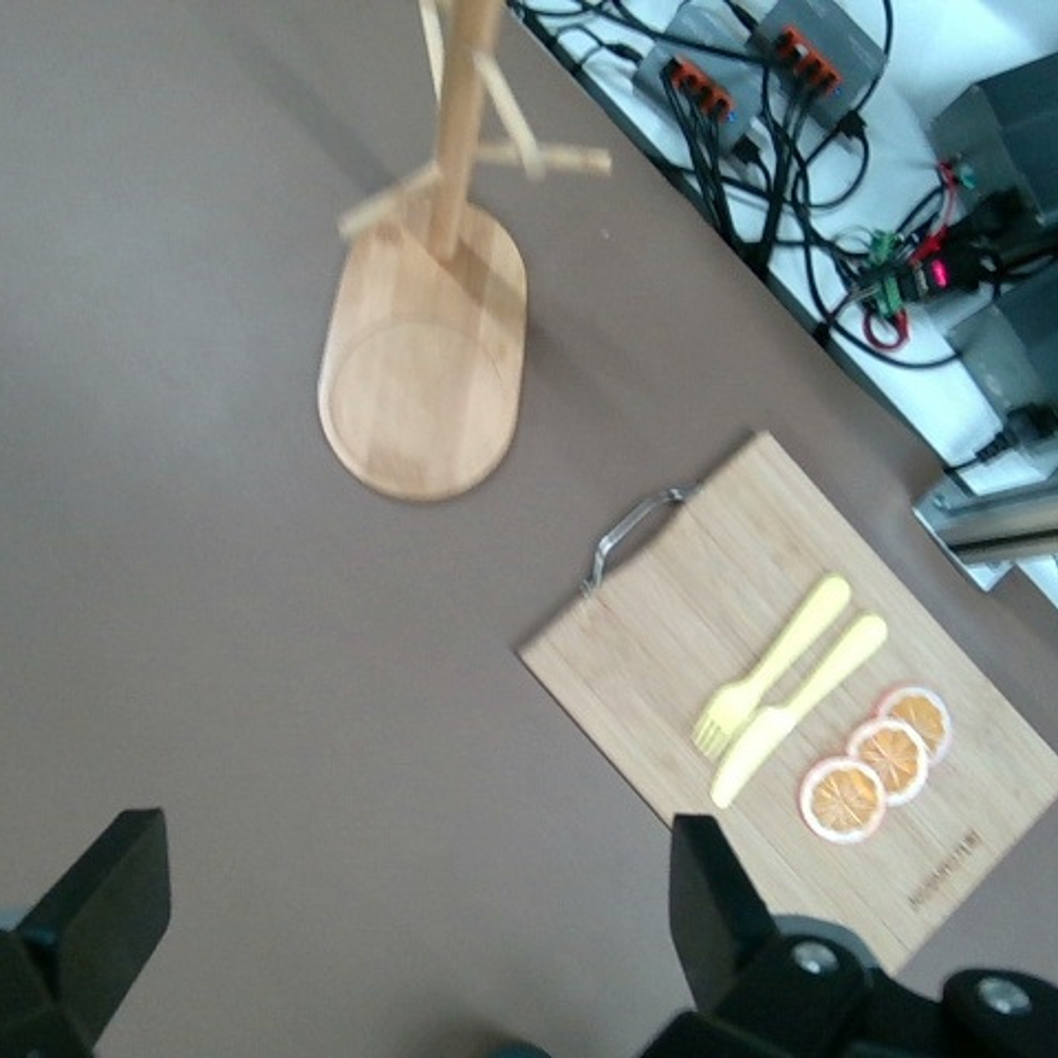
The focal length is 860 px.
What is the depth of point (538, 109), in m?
0.641
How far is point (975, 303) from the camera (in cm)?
66.0
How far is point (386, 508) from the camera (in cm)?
59.2
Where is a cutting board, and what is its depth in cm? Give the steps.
Location: (677, 622)
Edge pixels: (644, 547), (961, 900)
Apparent span = √((961 − 644)² + (900 − 547)²) = 474 px
Actual span ≈ 32.7 cm
Depth = focal length × actual span ÷ apparent span = 860 × 32.7 ÷ 474 = 59.3 cm
